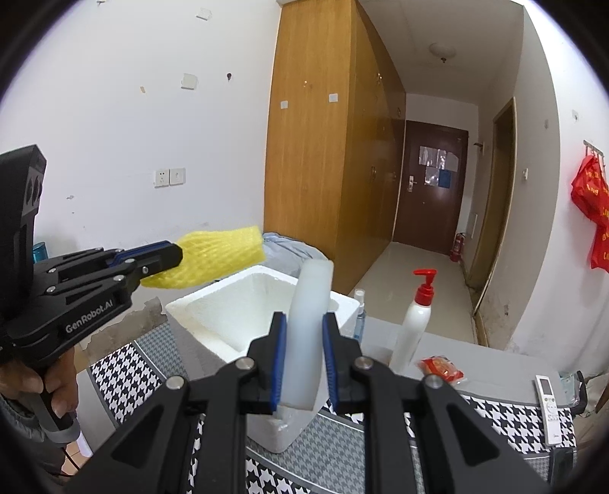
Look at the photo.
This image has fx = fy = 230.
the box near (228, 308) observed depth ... 31.5 cm
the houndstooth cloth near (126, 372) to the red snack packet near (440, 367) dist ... 56.7 cm
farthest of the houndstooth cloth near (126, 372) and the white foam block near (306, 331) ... the houndstooth cloth
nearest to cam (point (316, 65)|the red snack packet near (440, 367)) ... the red snack packet near (440, 367)
